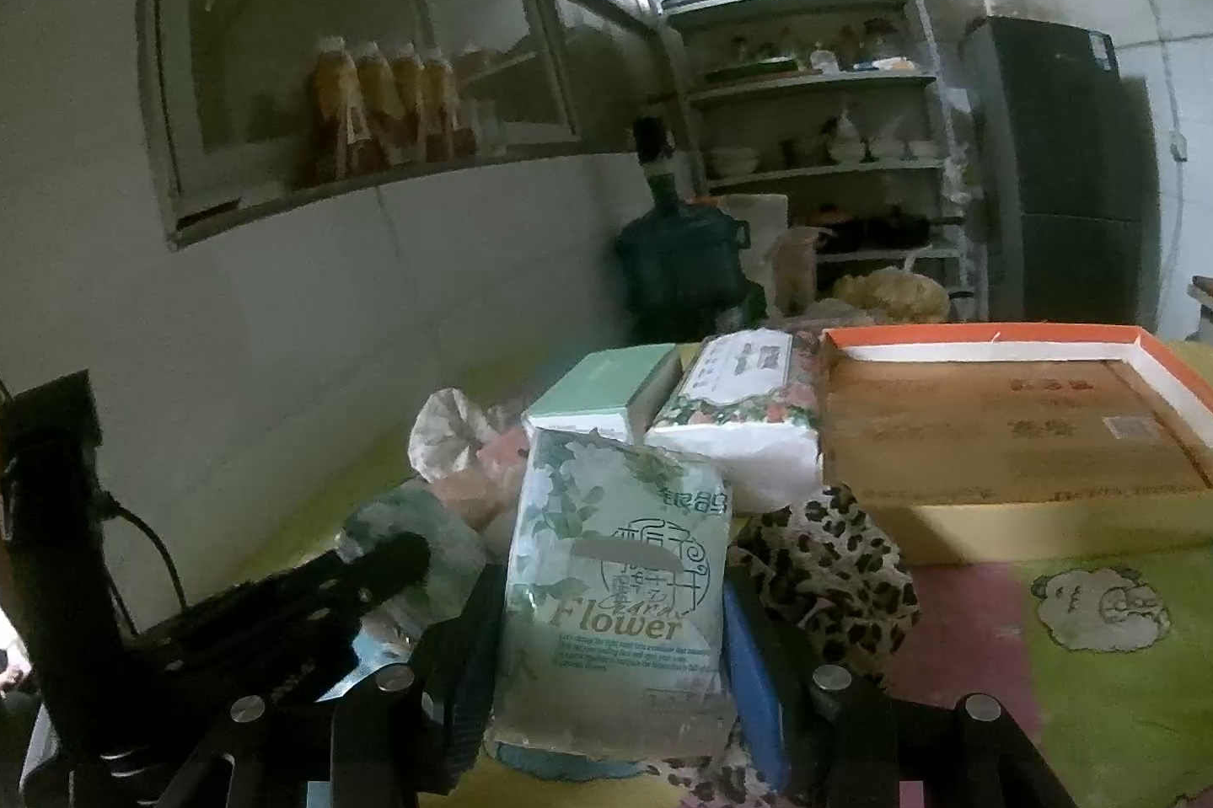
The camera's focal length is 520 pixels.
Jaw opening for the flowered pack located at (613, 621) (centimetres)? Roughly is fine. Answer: Best guess: 4 cm.
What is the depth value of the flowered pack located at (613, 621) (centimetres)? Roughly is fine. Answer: Depth: 10 cm.
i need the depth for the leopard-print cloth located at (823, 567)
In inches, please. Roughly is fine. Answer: Maybe 5 in.
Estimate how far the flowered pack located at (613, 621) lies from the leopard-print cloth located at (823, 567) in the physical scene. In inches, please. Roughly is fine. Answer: roughly 3 in
